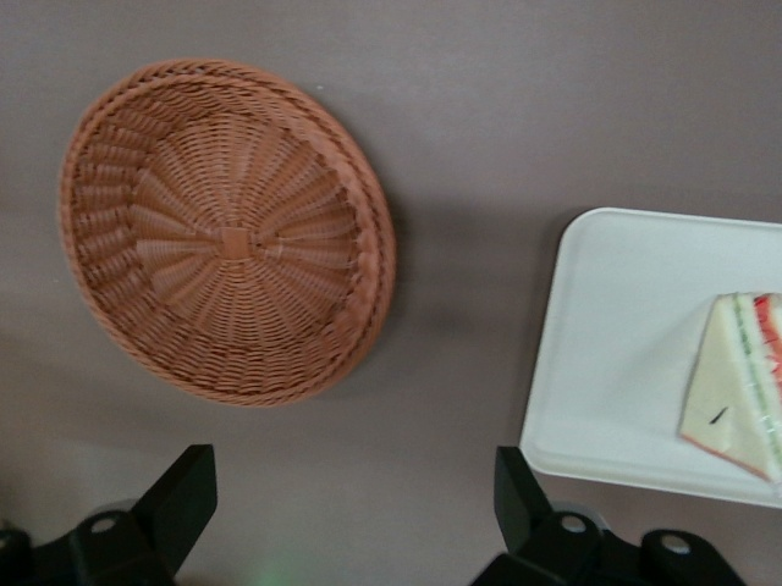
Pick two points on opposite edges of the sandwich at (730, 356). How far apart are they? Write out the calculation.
Actual span ≈ 13.6 cm
Edges: (730, 294), (730, 462)
Span in the image = 462 - 294 = 168 px
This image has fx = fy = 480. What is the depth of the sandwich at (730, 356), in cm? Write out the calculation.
Distance = focal length · actual span / span in the image = 480 · 13.6 / 168 = 38.9 cm
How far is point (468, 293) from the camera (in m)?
0.431
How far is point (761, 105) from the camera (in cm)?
35.1
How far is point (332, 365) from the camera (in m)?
0.410
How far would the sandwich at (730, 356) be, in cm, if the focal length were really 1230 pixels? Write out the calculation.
Distance = focal length · actual span / span in the image = 1230 · 13.6 / 168 = 99.6 cm
